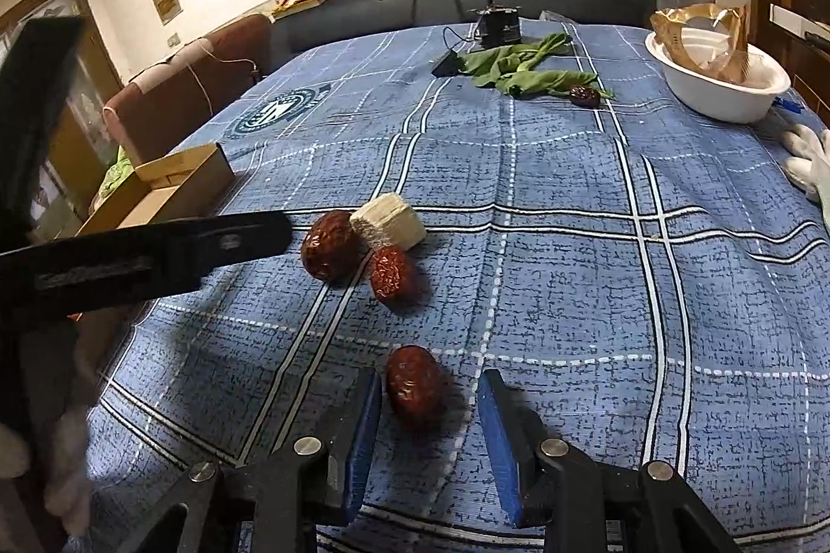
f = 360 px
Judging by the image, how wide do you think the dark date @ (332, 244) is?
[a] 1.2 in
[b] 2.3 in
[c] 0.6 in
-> a
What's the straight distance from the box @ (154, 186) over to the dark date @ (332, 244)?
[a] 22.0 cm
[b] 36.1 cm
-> b
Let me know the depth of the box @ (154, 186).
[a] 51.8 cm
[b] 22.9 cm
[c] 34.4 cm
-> c
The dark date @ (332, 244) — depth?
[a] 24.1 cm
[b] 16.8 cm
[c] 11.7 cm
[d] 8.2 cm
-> b
